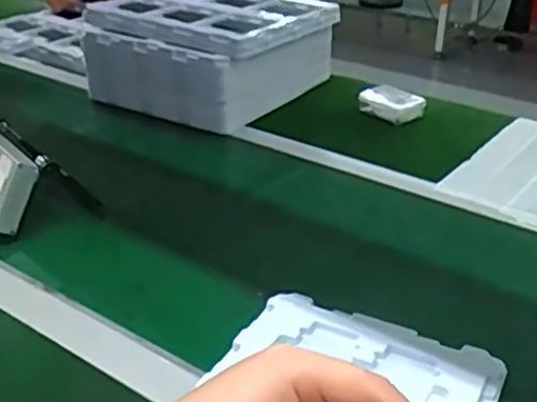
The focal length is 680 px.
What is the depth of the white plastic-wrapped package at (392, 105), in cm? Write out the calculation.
Edges: (358, 93), (422, 115)
Real size: about 11.0 cm
Apparent size = sqrt((422 - 358)^2 + (115 - 93)^2) = 68 px
Distance from the camera = focal length * real size / apparent size = 680 * 11.0 / 68 = 110.0 cm
